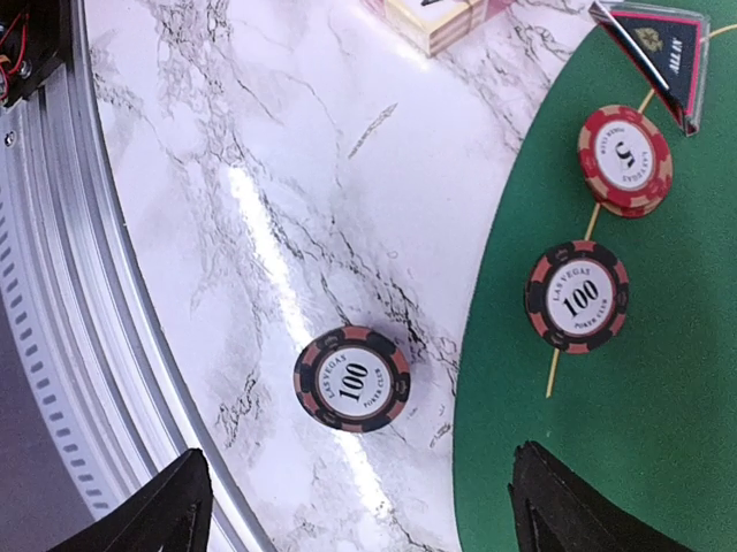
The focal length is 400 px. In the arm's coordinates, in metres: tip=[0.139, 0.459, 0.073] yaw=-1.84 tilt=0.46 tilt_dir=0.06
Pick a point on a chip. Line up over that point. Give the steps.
Chip: at (351, 374)
Spot straight below the gripper: (381, 414)
Error right in the picture ≈ -0.010 m
Error up in the picture ≈ 0.015 m
Picture right, in the arm's axes = (cos(yaw), sin(yaw)) = (cos(-1.84), sin(-1.84)) = (-0.266, -0.964)
Picture up, in the arm's axes = (-sin(yaw), cos(yaw)) = (0.964, -0.266)
Move = error right × picture right + error up × picture up = -0.010 × (-0.266, -0.964) + 0.015 × (0.964, -0.266) = (0.017, 0.006) m
Target = tip + move = (0.139, 0.459) + (0.017, 0.006) = (0.156, 0.465) m
Length of the move = √(0.017² + 0.006²) = 0.018 m
Lined up before moving (within 0.02 m)? 0.018 < 0.02, so yes
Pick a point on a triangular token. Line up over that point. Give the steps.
Triangular token: at (663, 39)
Spot straight below the gripper: (381, 414)
Error right in the picture ≈ 0.129 m
Error up in the picture ≈ 0.152 m
Picture right, in the arm's axes = (cos(yaw), sin(yaw)) = (cos(-1.84), sin(-1.84)) = (-0.266, -0.964)
Picture up, in the arm's axes = (-sin(yaw), cos(yaw)) = (0.964, -0.266)
Move = error right × picture right + error up × picture up = 0.129 × (-0.266, -0.964) + 0.152 × (0.964, -0.266) = (0.112, -0.165) m
Target = tip + move = (0.139, 0.459) + (0.112, -0.165) = (0.251, 0.294) m
Length of the move = √(0.112² + (-0.165)²) = 0.199 m
Lined up before moving (within 0.02 m)? 0.199 ≥ 0.02, so no
